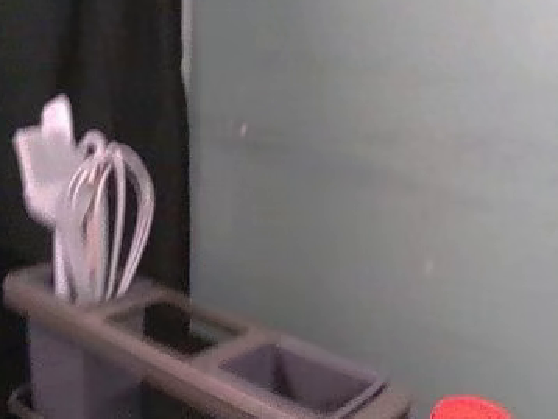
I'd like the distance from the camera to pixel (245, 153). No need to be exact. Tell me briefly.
It's roughly 0.96 m from the lens.
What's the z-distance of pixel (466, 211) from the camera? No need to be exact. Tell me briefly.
About 0.77 m.
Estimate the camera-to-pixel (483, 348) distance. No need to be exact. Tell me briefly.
0.79 m or so.
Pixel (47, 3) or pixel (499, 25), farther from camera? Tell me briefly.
pixel (47, 3)
